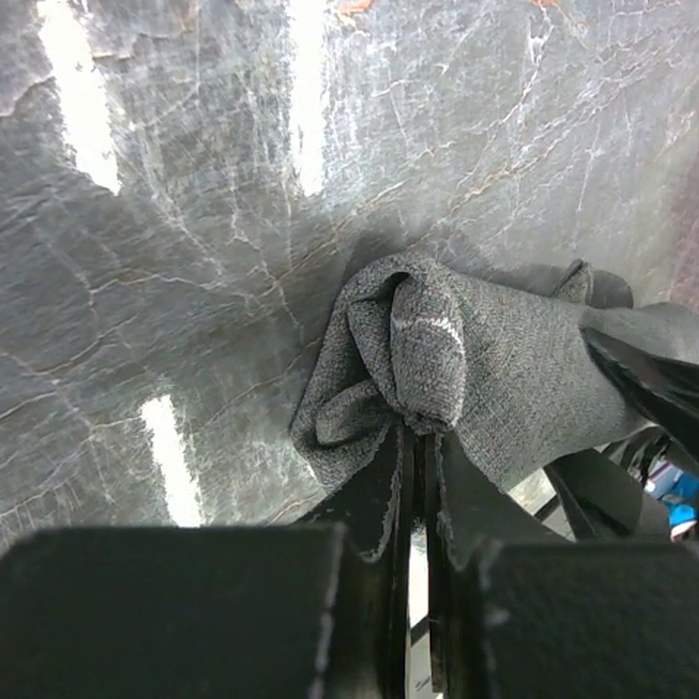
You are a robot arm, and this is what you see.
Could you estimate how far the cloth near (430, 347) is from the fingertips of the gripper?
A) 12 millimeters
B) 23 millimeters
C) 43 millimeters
B
